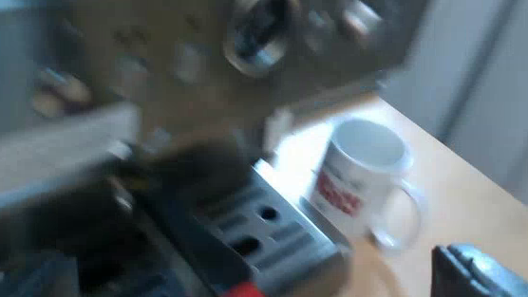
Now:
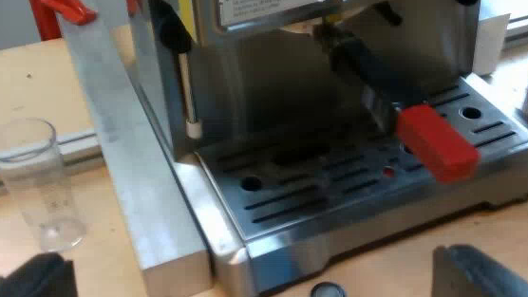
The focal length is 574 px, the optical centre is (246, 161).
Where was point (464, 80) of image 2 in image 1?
[256, 169]
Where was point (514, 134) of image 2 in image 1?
[310, 238]
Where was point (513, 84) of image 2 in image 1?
[297, 166]
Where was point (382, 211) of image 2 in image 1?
out of view
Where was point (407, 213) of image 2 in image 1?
out of view
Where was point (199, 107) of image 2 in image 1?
out of view
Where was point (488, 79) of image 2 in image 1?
[273, 159]
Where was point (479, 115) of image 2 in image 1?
[275, 215]
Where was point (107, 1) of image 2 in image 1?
out of view
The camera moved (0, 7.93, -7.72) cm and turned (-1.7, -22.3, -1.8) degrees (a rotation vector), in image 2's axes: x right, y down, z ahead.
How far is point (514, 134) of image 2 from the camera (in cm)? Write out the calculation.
In image 1: (310, 238)
Lens distortion: small
With the camera's turn undone = (310, 238) rotated by (1.7, 22.3, 1.8) degrees = (556, 236)
Shift in y = 236 - 134 = 102 px
Pixels from centre = 236 - 161 = 75 px
Depth = (focal length * move down - pixels from centre * move ahead) / shift = (574 * 7.93 - 75 * (-7.72)) / 102 = (4551.82 - (-579)) / 102 = 5130.82 / 102 = 50.3 cm
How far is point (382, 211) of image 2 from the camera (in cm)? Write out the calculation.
In image 1: out of view, so can't triangulate
Depth by eye ~ 45.9 cm
